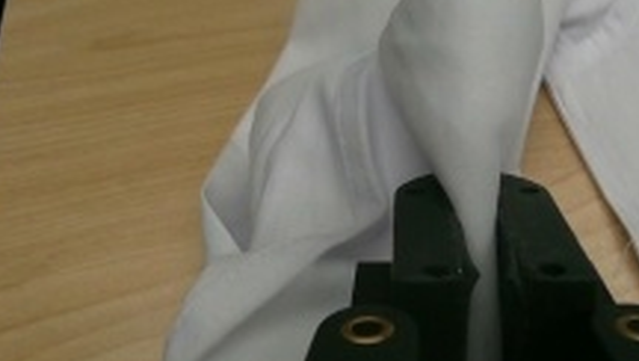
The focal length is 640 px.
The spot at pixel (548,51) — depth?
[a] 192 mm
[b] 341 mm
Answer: a
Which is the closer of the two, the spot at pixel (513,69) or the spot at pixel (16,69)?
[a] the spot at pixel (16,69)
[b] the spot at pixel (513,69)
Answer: b
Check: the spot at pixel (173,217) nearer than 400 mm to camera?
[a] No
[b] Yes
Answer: b
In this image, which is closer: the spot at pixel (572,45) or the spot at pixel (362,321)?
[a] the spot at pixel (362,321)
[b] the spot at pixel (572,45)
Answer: a
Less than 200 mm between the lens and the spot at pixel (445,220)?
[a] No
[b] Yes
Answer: b
